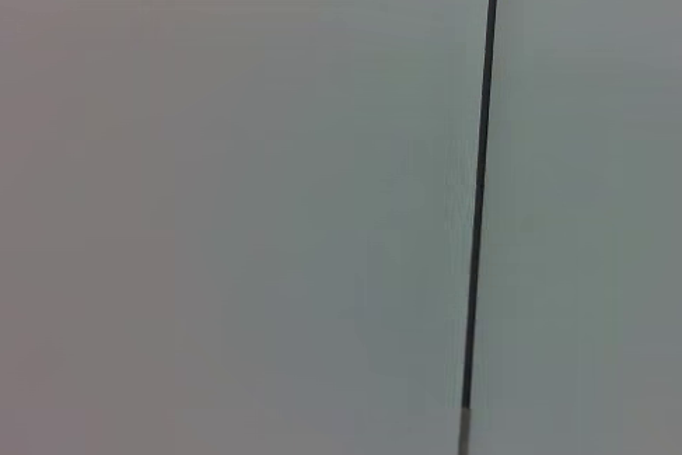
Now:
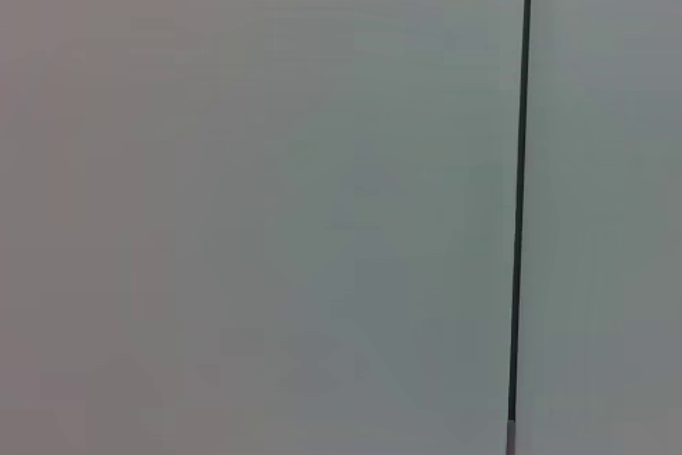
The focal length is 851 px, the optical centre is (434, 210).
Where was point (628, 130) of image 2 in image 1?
[607, 92]
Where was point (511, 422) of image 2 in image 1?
[466, 409]
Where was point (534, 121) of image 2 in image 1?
[504, 79]
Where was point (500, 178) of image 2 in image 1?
[465, 141]
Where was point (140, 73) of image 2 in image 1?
[59, 10]
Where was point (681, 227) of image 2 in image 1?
[662, 200]
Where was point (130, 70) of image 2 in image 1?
[48, 7]
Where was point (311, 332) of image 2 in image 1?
[249, 308]
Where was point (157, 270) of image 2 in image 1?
[74, 234]
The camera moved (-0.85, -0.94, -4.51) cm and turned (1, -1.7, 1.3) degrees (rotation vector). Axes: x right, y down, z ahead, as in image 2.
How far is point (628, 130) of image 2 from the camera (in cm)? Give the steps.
Same point in image 1: (607, 92)
Lens distortion: small
Without the rotation = (607, 92) rotated by (-1, 1.7, -1.3) degrees = (630, 102)
Parallax in y = 102 - 130 = -28 px
Pixels from centre = 102 - 210 = -108 px
Depth = (focal length * move down - pixels from centre * move ahead) / parallax = (851 * (-0.94) - (-108) * (-4.51)) / (-28) = (-799.94 - 487.08) / (-28) = -1287.02 / (-28) = 46.0 cm
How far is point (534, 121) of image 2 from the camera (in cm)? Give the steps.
Same point in image 1: (504, 79)
Lens distortion: small
Without the rotation = (504, 79) rotated by (-1, 1.7, -1.3) degrees = (526, 92)
Parallax in y = 92 - 121 = -29 px
Pixels from centre = 92 - 210 = -118 px
Depth = (focal length * move down - pixels from centre * move ahead) / parallax = (851 * (-0.94) - (-118) * (-4.51)) / (-29) = (-799.94 - 532.18) / (-29) = -1332.12 / (-29) = 45.9 cm
